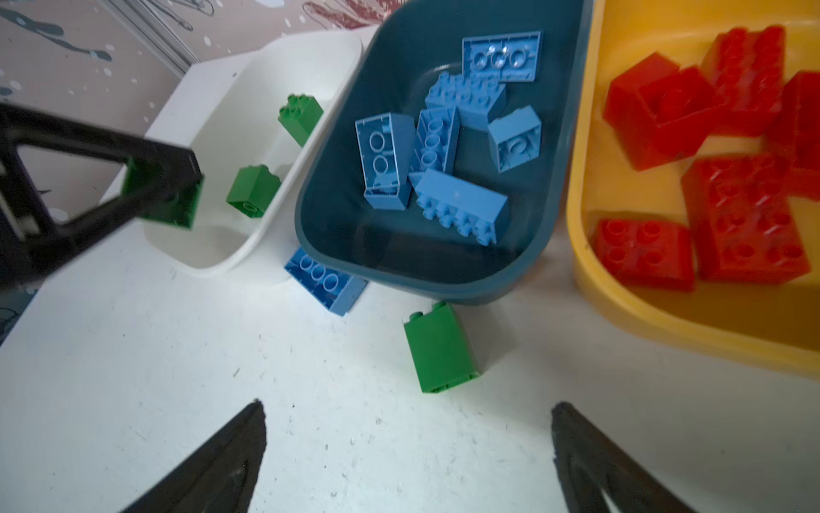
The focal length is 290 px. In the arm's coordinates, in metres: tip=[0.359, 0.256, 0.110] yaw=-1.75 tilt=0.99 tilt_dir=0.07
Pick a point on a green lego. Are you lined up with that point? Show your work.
Green lego: pixel (441, 351)
Spot straight below the gripper: (462, 413)
Gap right in the picture ≈ -0.003 m
Gap up in the picture ≈ 0.030 m
Picture right, in the arm's axes = (cos(yaw), sin(yaw)) = (cos(-1.75), sin(-1.75)) = (-0.178, -0.984)
Picture up, in the arm's axes = (-sin(yaw), cos(yaw)) = (0.984, -0.178)
Move = gap right × picture right + gap up × picture up = -0.003 × (-0.178, -0.984) + 0.030 × (0.984, -0.178) = (0.030, -0.002) m
Target = tip + move = (0.359, 0.256) + (0.030, -0.002) = (0.389, 0.254) m
Length of the move = √(0.030² + (-0.002)²) = 0.030 m
Lined up (within 0.02 m)? 0.030 ≥ 0.02, so no
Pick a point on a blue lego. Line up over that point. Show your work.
Blue lego: pixel (326, 284)
Spot straight below the gripper: (462, 413)
Gap right in the picture ≈ -0.092 m
Gap up in the picture ≈ 0.083 m
Picture right, in the arm's axes = (cos(yaw), sin(yaw)) = (cos(-1.75), sin(-1.75)) = (-0.178, -0.984)
Picture up, in the arm's axes = (-sin(yaw), cos(yaw)) = (0.984, -0.178)
Move = gap right × picture right + gap up × picture up = -0.092 × (-0.178, -0.984) + 0.083 × (0.984, -0.178) = (0.098, 0.076) m
Target = tip + move = (0.359, 0.256) + (0.098, 0.076) = (0.457, 0.332) m
Length of the move = √(0.098² + 0.076²) = 0.124 m
Lined up before the move (within 0.02 m)? 0.124 ≥ 0.02, so no
